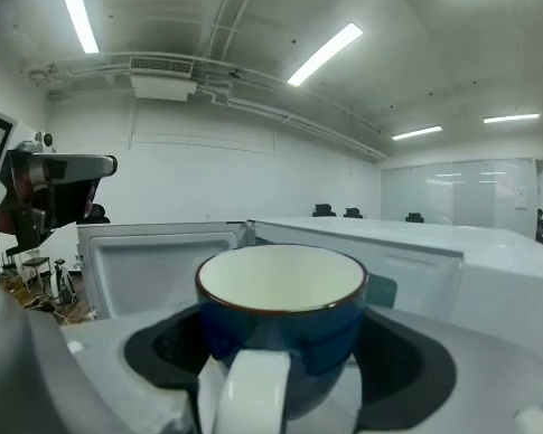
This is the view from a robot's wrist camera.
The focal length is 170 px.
Question: What's the camera's distance to the cup at x=282, y=321?
Answer: 0.07 m.

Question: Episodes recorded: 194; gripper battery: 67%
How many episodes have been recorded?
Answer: 194 episodes

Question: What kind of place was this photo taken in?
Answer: It is a large indoor room with white walls and a high ceiling.

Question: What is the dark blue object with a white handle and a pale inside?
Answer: It is a cup.

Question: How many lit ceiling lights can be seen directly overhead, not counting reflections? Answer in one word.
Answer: Four

Question: Where along the depth axis is the spot at pixel x=283, y=97, counting from the camera?
Answer: 3.39 m.

